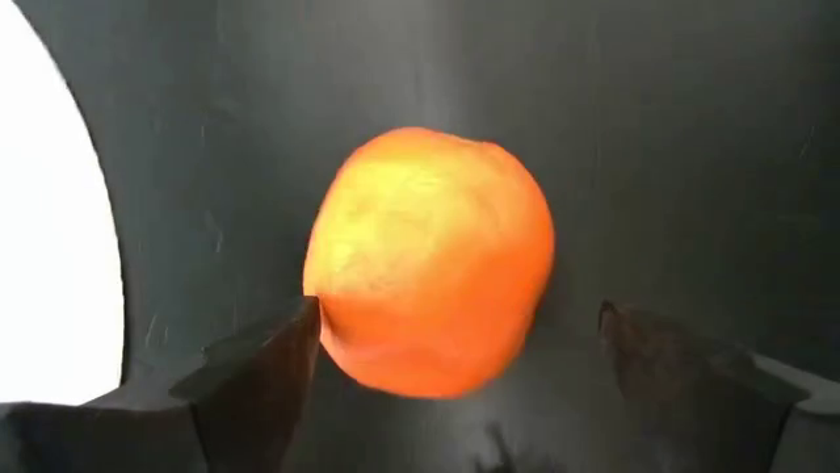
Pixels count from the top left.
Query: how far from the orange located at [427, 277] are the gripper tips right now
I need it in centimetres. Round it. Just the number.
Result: 2
